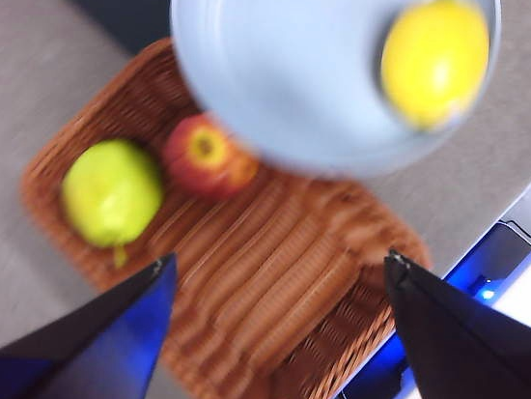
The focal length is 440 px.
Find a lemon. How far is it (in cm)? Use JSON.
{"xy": [435, 59], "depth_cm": 24.5}
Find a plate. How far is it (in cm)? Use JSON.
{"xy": [285, 51], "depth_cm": 27.8}
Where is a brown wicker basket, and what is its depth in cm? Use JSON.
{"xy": [285, 294], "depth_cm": 37.4}
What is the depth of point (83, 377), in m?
0.079
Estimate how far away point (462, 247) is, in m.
0.374
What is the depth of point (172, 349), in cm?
32.6
